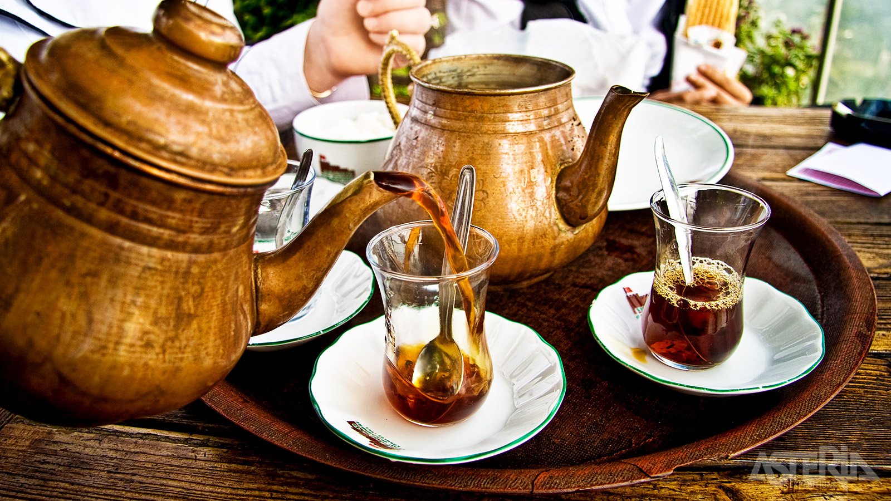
**Question:** How far away from the viewer does the wooden serving tray at x=599, y=389 sit? Use inches. Tell me briefly.
**Answer:** 16.5 inches, roughly.

**Question:** Tell me the distance from the viewpoint to the glass of dark tea at x=434, y=321. Use inches. Answer in a sentence.
**Answer:** Its depth is about 15.2 inches.

**Question:** What's the overall length of the spoon in glass at x=444, y=347? Use inches. Tell me briefly.
**Answer:** Probably 4.1 inches.

